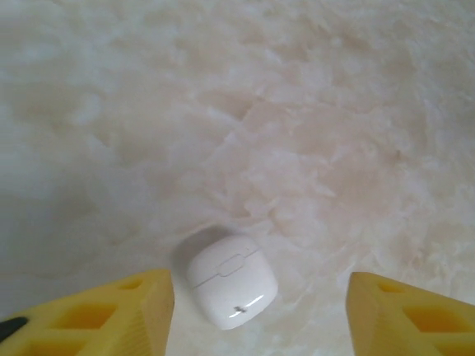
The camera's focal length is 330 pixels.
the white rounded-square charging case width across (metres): 0.046
